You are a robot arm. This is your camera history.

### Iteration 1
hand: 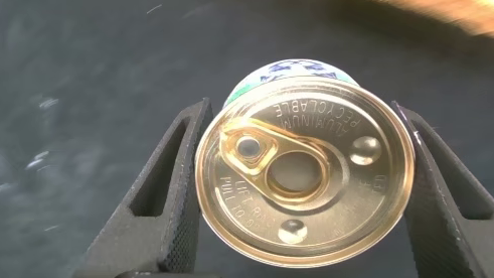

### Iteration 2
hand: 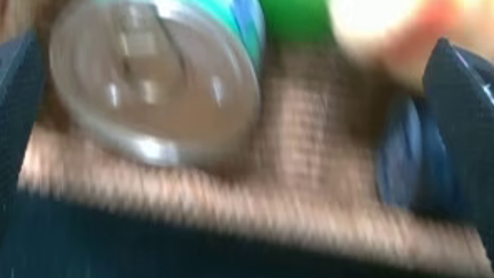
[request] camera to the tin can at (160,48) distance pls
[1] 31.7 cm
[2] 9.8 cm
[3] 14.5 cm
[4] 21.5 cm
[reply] 3
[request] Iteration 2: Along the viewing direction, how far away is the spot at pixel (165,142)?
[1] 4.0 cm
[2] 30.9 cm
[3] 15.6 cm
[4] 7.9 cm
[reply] 3
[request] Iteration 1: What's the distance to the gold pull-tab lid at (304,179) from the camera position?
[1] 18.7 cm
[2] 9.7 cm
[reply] 2
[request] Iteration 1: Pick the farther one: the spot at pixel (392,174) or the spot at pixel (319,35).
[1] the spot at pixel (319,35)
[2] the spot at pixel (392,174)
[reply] 1
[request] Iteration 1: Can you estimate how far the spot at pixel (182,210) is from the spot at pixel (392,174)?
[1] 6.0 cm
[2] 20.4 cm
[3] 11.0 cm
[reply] 1
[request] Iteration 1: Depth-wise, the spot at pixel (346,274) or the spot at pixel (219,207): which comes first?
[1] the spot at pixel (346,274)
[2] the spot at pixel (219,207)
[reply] 2
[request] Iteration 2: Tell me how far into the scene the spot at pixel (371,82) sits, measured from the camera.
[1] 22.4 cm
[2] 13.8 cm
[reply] 1
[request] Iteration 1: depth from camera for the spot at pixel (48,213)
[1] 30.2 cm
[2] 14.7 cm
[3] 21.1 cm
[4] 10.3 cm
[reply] 3
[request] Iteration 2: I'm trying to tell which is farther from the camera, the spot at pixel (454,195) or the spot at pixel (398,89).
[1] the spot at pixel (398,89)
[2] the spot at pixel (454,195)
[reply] 1
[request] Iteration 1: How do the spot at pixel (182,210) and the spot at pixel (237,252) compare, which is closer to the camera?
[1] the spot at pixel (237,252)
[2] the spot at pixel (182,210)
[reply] 2
